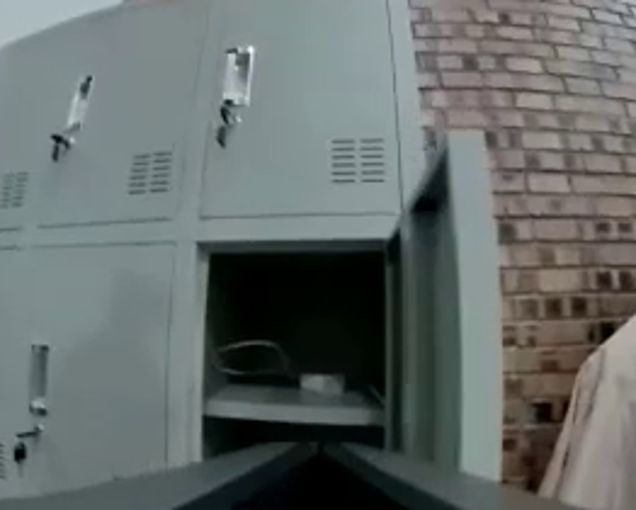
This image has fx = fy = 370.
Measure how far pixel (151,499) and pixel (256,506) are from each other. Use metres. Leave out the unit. 0.024
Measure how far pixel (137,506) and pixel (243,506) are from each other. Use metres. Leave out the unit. 0.023
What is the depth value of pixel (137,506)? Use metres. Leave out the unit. 0.061
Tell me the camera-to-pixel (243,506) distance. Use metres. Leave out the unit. 0.071
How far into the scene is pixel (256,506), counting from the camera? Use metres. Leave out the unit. 0.076
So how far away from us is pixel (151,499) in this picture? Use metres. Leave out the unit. 0.065
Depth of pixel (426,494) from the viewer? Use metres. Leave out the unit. 0.072
